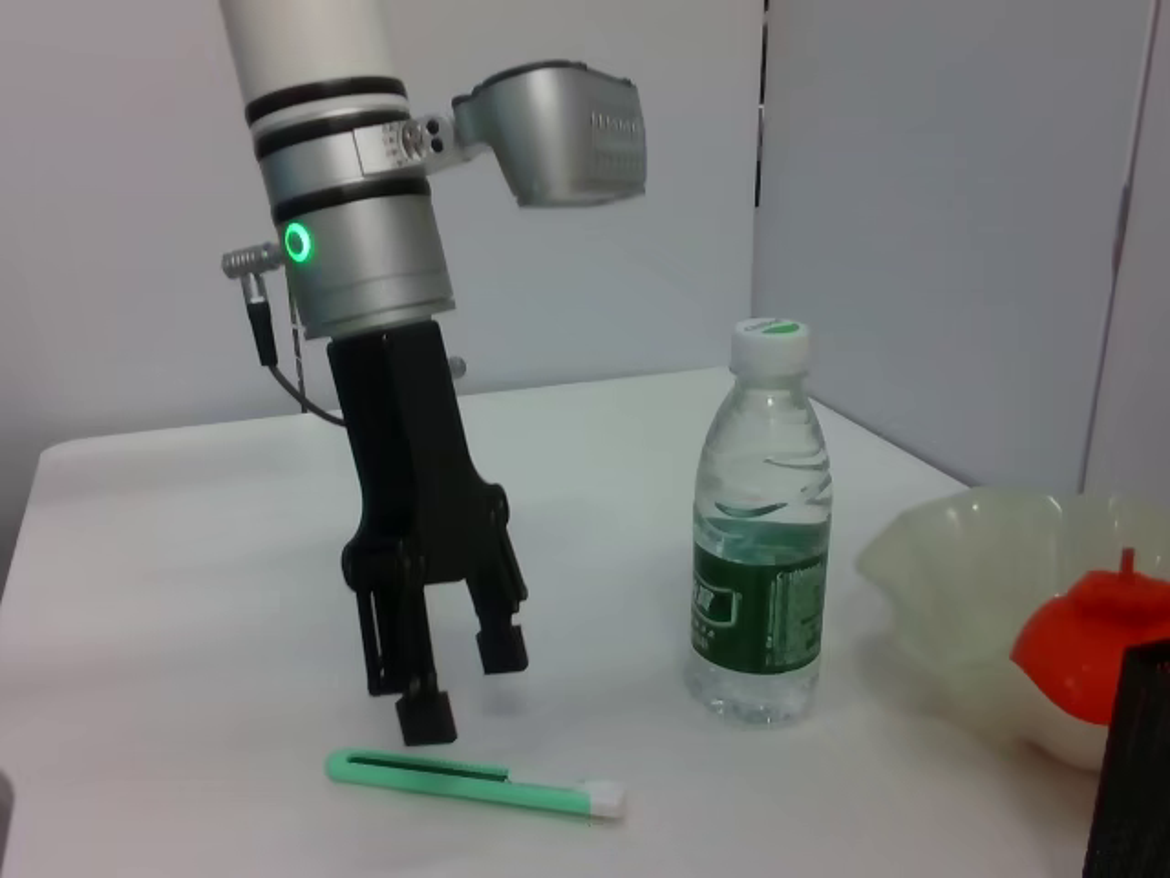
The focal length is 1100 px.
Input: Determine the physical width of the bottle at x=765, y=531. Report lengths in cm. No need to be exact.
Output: 6
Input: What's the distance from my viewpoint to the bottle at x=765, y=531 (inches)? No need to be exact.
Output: 18
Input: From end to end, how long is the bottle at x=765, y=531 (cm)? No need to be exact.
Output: 18
